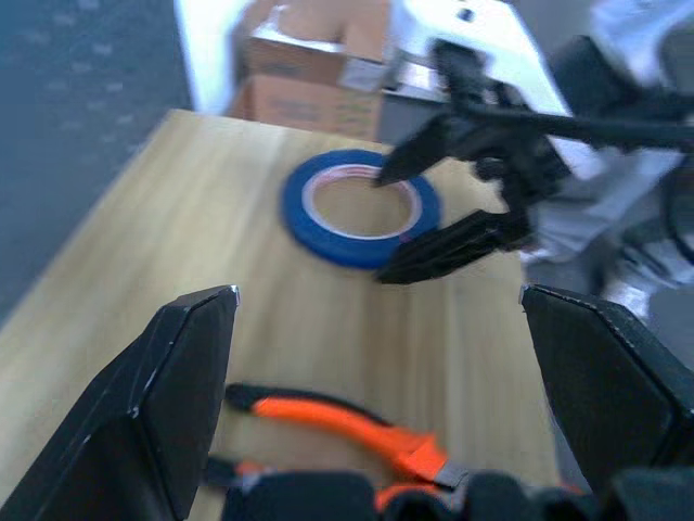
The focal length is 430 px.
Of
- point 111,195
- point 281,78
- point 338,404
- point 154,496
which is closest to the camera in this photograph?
point 154,496

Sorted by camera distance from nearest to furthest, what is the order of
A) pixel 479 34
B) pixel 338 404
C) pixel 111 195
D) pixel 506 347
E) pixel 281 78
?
1. pixel 479 34
2. pixel 338 404
3. pixel 506 347
4. pixel 111 195
5. pixel 281 78

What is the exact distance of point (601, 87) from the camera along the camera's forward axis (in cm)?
18.3

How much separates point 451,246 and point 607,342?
173mm

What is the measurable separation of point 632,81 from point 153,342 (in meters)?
0.21

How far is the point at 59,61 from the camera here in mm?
297

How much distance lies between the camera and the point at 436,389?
236 mm

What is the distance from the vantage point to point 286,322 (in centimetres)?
25.2

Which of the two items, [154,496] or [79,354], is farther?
[79,354]

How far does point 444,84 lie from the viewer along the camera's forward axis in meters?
0.15

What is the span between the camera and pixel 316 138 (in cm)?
37.5

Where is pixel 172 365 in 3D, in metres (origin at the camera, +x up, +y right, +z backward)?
(-0.016, -0.027, -0.067)

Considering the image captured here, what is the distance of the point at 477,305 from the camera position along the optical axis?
27.3 centimetres

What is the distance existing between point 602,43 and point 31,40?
0.33 meters

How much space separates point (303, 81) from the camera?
0.98 metres

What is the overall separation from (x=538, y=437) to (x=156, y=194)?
0.966ft

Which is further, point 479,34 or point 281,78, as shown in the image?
point 281,78

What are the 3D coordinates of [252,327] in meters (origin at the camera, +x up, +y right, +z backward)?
(-0.038, -0.055, -0.248)

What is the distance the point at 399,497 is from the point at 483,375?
0.21 meters

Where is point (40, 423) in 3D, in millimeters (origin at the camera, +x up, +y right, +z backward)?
(-79, -150, -206)

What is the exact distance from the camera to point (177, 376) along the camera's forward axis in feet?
0.23

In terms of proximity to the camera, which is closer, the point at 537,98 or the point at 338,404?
the point at 537,98

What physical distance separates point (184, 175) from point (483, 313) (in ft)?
0.79
